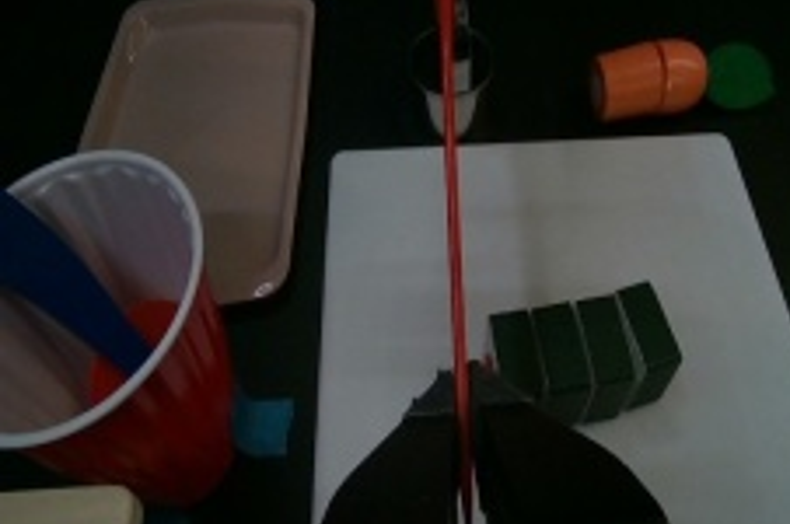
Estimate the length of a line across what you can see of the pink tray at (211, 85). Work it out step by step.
Physical span: about 13.9 cm
Edges: (85, 133), (301, 151)
Span in pixels = sqrt((301 - 85)^2 + (151 - 133)^2) = 217 px
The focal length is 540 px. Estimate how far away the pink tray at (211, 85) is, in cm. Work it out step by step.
Distance = focal length * physical span / span in pixels = 540 * 13.9 / 217 = 34.6 cm
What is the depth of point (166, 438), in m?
0.212
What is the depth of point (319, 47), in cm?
38.8
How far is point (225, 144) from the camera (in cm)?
35.0
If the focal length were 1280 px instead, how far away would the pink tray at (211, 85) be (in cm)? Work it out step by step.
Distance = focal length * physical span / span in pixels = 1280 * 13.9 / 217 = 82.0 cm
